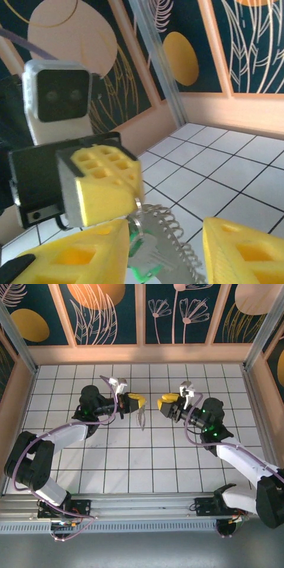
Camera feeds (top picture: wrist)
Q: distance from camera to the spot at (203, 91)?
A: 74.7 cm
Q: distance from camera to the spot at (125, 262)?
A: 8.8 cm
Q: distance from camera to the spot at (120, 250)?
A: 7.8 cm
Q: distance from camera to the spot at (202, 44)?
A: 65.3 cm
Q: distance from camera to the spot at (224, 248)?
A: 6.4 cm
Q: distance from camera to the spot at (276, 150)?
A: 52.7 cm
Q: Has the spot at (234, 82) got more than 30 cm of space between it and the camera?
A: yes
